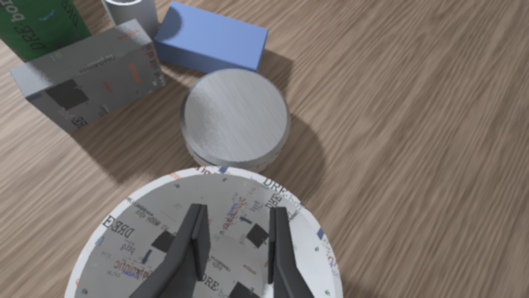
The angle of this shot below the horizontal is 68 degrees.
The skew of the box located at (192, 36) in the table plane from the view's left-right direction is 13 degrees.
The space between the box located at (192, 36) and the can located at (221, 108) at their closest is 6 millimetres.
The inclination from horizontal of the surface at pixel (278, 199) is 67 degrees.
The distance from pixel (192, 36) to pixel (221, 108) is 77 millimetres.
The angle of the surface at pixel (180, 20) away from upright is 90 degrees.
